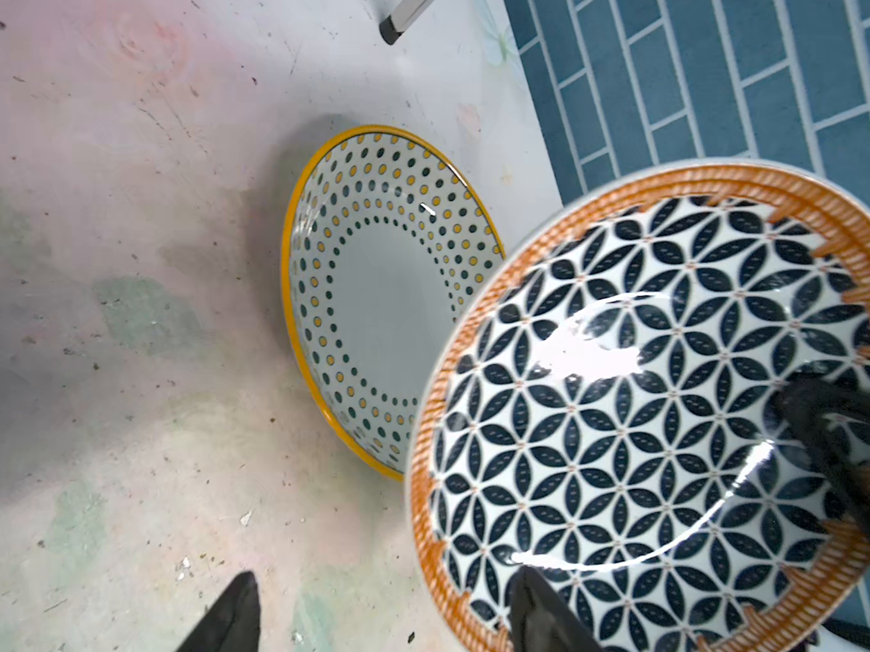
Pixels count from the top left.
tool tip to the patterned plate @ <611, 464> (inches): 6
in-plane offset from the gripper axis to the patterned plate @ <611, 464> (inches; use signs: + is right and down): 4, 2
